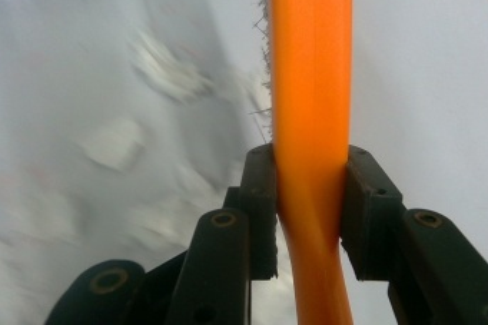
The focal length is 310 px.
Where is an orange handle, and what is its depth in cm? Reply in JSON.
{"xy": [309, 10], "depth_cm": 7.8}
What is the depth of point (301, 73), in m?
0.083
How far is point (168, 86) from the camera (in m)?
0.222
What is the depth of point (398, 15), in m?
0.267
